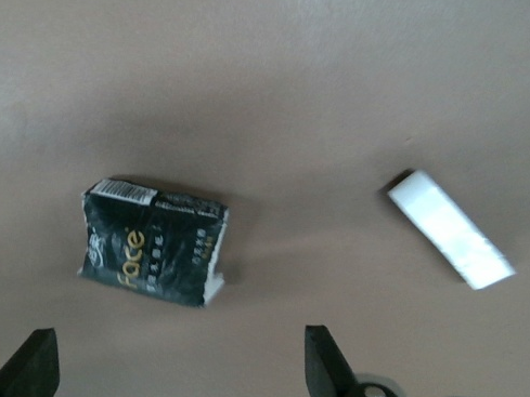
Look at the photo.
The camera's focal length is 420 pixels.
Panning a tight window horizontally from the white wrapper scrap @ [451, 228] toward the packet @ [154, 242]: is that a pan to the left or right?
left
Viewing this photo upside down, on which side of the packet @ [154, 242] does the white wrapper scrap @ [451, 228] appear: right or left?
left
